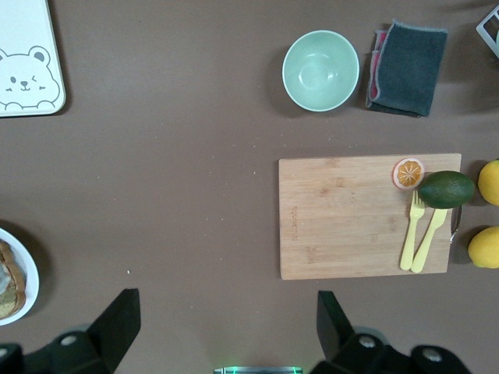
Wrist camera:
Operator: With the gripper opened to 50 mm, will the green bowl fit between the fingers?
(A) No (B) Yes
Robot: (A) No
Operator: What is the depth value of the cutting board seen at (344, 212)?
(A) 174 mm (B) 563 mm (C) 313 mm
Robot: (B) 563 mm
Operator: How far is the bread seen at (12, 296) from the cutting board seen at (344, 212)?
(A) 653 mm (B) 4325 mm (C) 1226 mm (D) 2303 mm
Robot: (A) 653 mm
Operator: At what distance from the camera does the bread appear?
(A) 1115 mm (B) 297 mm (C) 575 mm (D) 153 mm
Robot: (C) 575 mm
